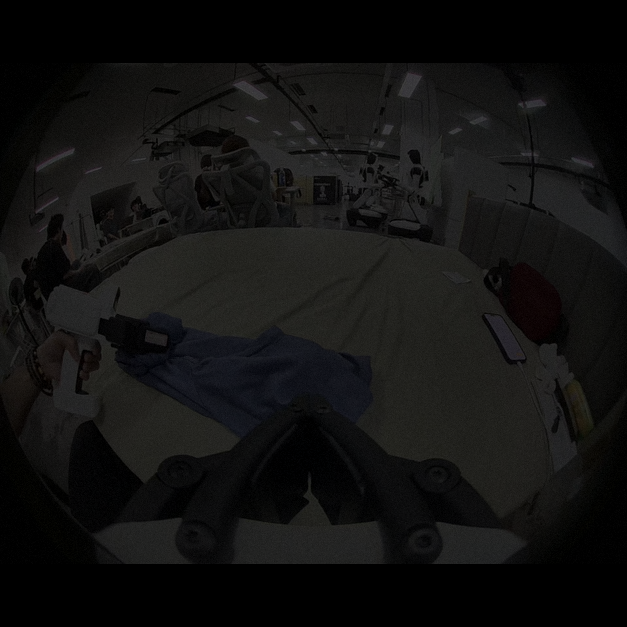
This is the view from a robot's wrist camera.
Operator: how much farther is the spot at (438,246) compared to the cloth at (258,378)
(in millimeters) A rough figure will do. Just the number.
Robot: 625
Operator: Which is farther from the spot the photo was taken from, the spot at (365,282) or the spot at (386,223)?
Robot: spot at (386,223)
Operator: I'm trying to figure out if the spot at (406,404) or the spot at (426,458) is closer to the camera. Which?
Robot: spot at (426,458)
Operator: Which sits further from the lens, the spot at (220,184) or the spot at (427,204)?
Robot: spot at (427,204)
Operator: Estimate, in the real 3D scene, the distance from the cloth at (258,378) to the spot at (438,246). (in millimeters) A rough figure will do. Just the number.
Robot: 1063
